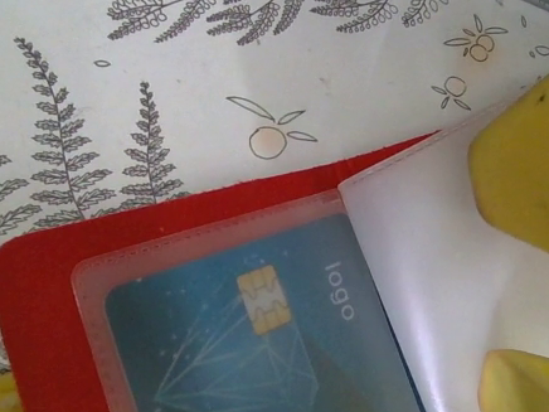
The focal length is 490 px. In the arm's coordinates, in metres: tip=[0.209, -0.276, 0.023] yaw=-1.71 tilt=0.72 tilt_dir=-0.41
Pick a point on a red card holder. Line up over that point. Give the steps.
Red card holder: pixel (61, 391)
Going straight down, the gripper lands at: (283, 379)
Error right in the picture ~ -0.037 m
Error up in the picture ~ 0.002 m
Picture right, in the arm's axes = (cos(yaw), sin(yaw)) = (cos(-1.71), sin(-1.71)) = (-0.139, -0.990)
Picture up, in the arm's axes = (-sin(yaw), cos(yaw)) = (0.990, -0.139)
Move = error right * picture right + error up * picture up = -0.037 * (-0.139, -0.990) + 0.002 * (0.990, -0.139) = (0.007, 0.036) m
New position = tip + move = (0.209, -0.276) + (0.007, 0.036) = (0.216, -0.240) m
Length of the move = sqrt(0.007**2 + 0.036**2) = 0.037 m
Lined up before moving (within 0.02 m)? 0.037 >= 0.02, so no
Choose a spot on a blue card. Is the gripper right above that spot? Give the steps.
Blue card: pixel (267, 378)
Going straight down, the gripper lands at: (283, 379)
Error right in the picture ~ -0.005 m
Error up in the picture ~ 0.001 m
Picture right, in the arm's axes = (cos(yaw), sin(yaw)) = (cos(-1.71), sin(-1.71)) = (-0.139, -0.990)
Picture up, in the arm's axes = (-sin(yaw), cos(yaw)) = (0.990, -0.139)
Move = error right * picture right + error up * picture up = -0.005 * (-0.139, -0.990) + 0.001 * (0.990, -0.139) = (0.002, 0.005) m
New position = tip + move = (0.209, -0.276) + (0.002, 0.005) = (0.211, -0.271) m
Length of the move = sqrt(0.002**2 + 0.005**2) = 0.005 m
Lined up (within 0.02 m)? 0.005 < 0.02, so yes
